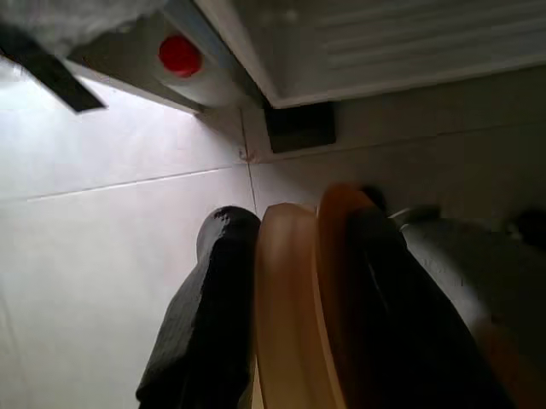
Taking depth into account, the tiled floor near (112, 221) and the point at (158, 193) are 5 inches apart.
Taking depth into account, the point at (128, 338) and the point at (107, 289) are 4 inches apart.
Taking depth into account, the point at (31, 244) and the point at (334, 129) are 26 inches apart.
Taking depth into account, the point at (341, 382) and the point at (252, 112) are 24 inches apart.
